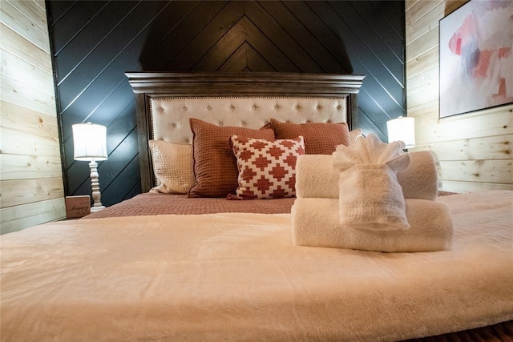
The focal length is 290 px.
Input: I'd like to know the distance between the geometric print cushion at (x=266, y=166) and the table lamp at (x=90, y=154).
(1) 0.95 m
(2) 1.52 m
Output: (2) 1.52 m
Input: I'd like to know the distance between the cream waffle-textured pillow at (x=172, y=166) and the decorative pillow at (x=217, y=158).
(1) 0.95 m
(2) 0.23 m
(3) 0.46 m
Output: (3) 0.46 m
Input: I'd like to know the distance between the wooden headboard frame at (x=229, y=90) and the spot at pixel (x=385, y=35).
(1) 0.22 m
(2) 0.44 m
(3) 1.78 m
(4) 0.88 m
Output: (3) 1.78 m
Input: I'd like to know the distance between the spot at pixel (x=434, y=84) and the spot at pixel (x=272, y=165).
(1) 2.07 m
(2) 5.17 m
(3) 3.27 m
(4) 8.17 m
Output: (1) 2.07 m
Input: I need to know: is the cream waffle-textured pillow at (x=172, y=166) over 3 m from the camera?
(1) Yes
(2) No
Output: (2) No
